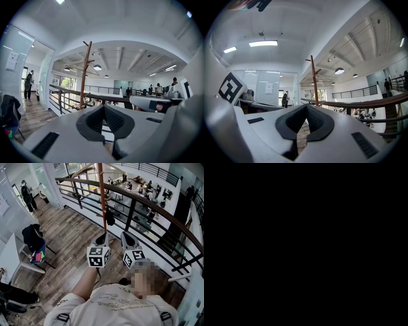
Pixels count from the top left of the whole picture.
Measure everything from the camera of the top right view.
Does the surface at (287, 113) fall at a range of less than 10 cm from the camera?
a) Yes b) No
a
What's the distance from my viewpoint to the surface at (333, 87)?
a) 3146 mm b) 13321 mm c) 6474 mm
c
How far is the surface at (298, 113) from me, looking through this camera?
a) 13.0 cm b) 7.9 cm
b
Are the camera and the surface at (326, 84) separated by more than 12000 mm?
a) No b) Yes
a
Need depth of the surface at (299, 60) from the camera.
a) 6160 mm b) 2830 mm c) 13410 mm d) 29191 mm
b
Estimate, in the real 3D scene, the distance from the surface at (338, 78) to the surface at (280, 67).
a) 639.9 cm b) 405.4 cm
a
